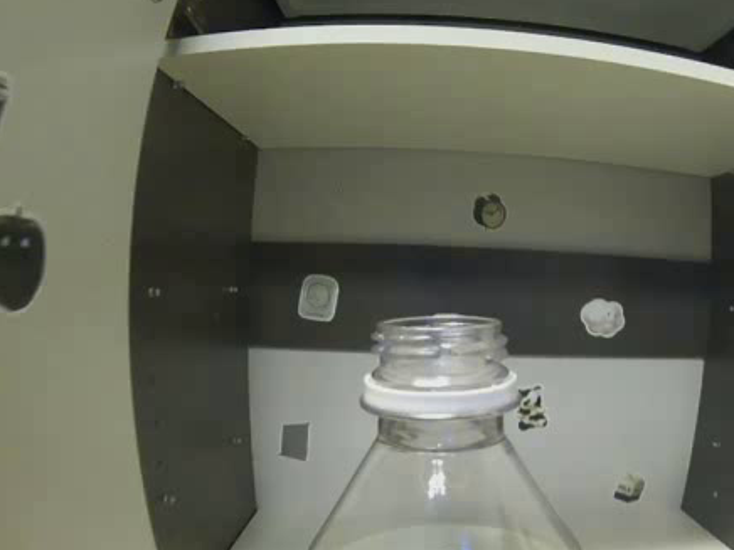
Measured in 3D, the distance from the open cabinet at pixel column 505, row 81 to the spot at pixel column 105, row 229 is 0.264 m.
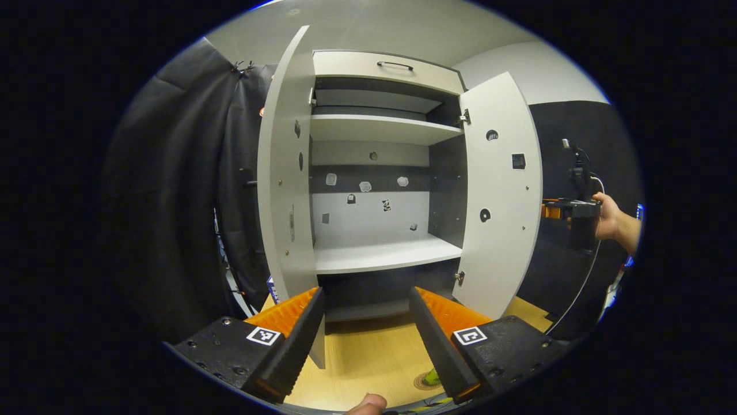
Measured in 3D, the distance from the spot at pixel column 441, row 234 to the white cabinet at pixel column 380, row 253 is 0.283 m.
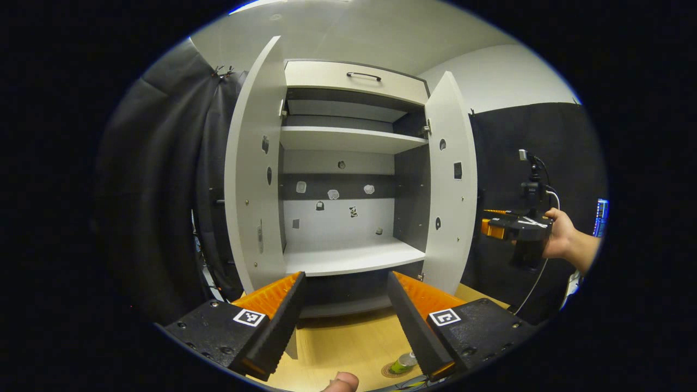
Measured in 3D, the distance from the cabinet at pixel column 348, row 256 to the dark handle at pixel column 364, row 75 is 0.692 m.
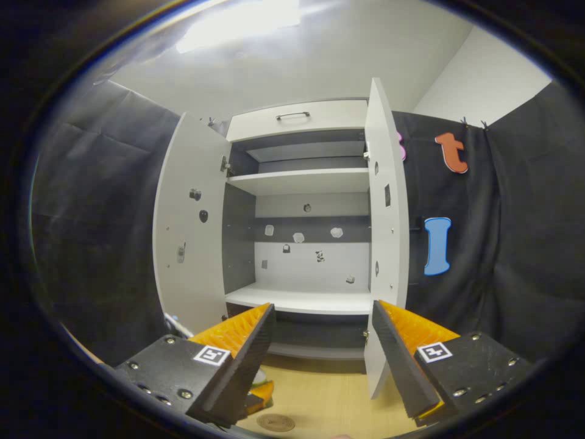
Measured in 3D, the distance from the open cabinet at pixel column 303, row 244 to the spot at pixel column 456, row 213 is 0.776 m.
